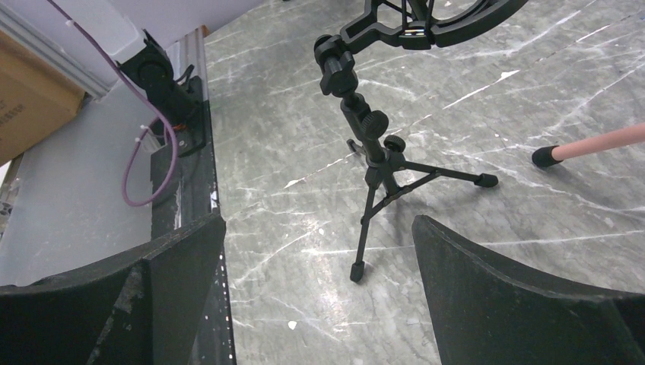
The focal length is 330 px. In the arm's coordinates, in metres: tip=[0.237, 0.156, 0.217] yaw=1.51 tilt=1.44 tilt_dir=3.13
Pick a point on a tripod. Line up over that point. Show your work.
Tripod: pixel (368, 122)
Where the gripper would land: (404, 309)
Gap right in the image ≈ 0.017 m (measured parallel to the ground, though from here the point appears left of the landing spot)
Gap up in the image ≈ 0.097 m
Image right, in the arm's axes = (cos(yaw), sin(yaw)) = (cos(1.51), sin(1.51)) = (0.061, 0.998)
Image up, in the arm's axes = (-sin(yaw), cos(yaw)) = (-0.998, 0.061)
Move = gap right · image right + gap up · image up = 0.017 · (0.061, 0.998) + 0.097 · (-0.998, 0.061) = (-0.096, 0.023) m
Target = tip + move = (0.237, 0.156) + (-0.096, 0.023) = (0.141, 0.179) m
Distance to move = √((-0.096)² + 0.023²) = 0.099 m
Lined up before the move (within 0.02 m)? 0.099 ≥ 0.02, so no
